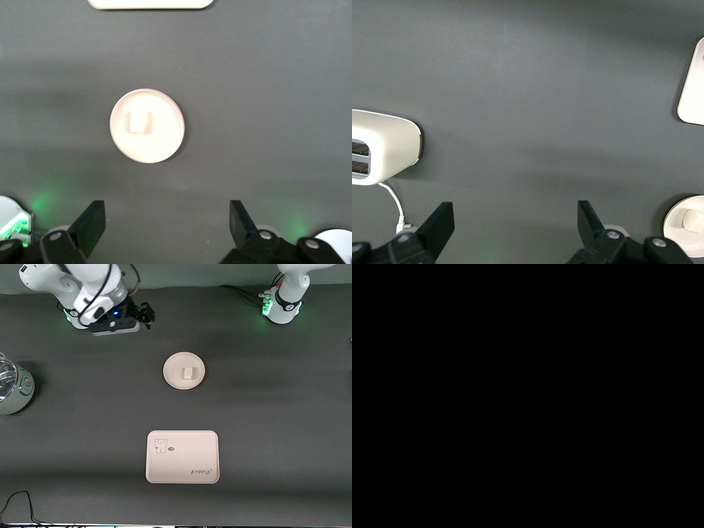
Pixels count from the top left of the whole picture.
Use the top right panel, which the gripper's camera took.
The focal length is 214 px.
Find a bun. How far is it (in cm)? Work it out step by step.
Pixel: (692, 219)
Opposite edges: (693, 209), (693, 231)
Size in pixels = 231 - 209 = 22 px
True size ≈ 6.2 cm
Depth = focal length · true size / size in pixels = 214 · 6.2 / 22 = 60.3 cm
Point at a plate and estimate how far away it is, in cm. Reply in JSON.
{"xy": [673, 223], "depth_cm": 62.2}
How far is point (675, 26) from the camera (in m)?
0.520
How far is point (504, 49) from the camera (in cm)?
54.2
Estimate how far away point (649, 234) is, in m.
0.643
